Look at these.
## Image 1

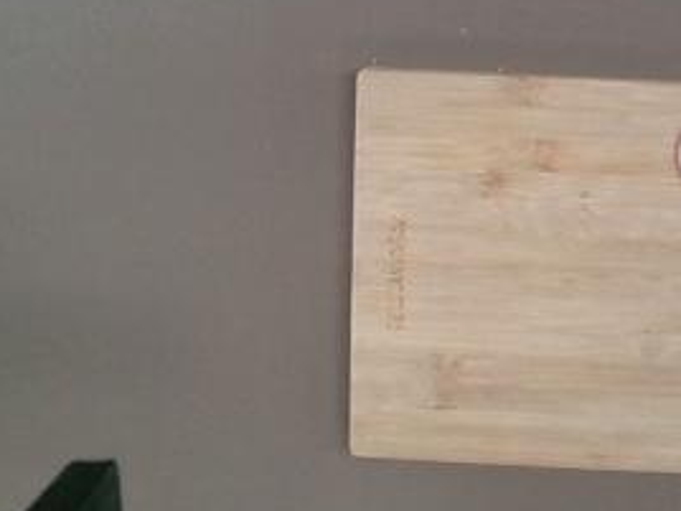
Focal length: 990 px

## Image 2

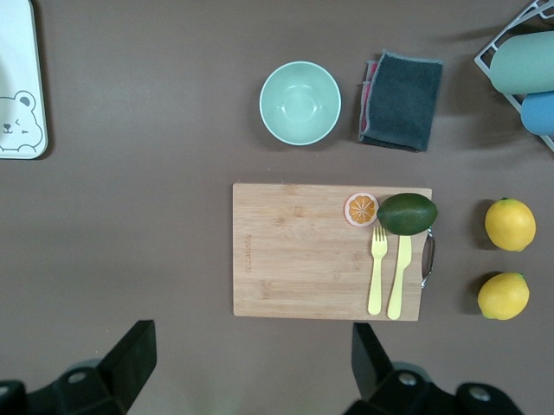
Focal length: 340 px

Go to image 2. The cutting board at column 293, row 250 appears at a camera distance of 57.4cm.
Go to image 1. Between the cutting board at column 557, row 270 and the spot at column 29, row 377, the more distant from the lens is the spot at column 29, row 377.
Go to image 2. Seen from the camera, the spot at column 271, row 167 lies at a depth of 56.4cm.
